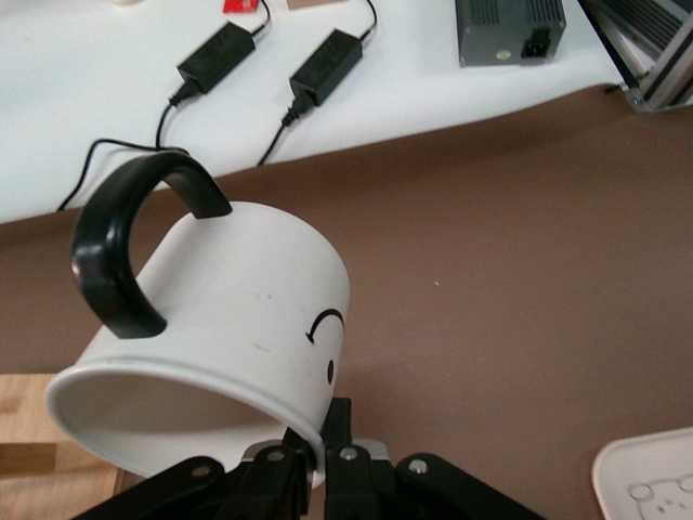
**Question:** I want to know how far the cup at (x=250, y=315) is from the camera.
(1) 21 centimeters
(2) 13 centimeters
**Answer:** (2) 13 centimeters

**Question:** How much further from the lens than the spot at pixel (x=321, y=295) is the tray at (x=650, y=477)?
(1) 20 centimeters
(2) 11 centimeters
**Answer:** (1) 20 centimeters

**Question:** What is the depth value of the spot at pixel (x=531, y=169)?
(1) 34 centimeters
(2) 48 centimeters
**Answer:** (2) 48 centimeters

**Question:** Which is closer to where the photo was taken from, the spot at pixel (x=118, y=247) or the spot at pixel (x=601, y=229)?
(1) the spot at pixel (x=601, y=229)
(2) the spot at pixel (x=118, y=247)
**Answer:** (2) the spot at pixel (x=118, y=247)

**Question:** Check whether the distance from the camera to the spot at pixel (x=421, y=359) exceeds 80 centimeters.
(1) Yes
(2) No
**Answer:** (2) No

